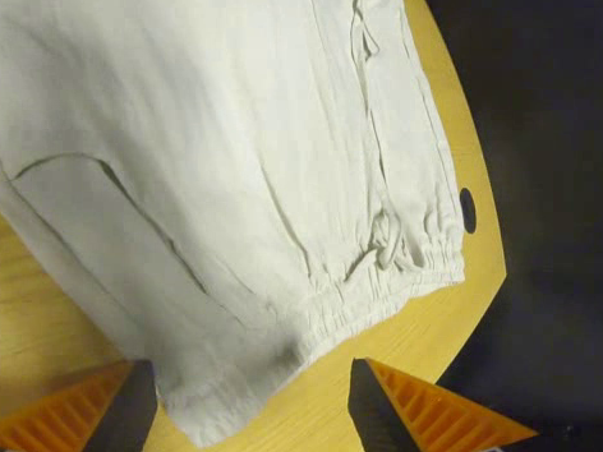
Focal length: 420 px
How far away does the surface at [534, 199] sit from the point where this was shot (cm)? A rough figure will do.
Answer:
52
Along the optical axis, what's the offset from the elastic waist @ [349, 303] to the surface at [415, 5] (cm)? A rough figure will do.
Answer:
26
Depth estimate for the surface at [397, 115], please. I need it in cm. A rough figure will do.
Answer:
29
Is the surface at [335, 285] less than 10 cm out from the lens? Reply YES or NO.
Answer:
NO
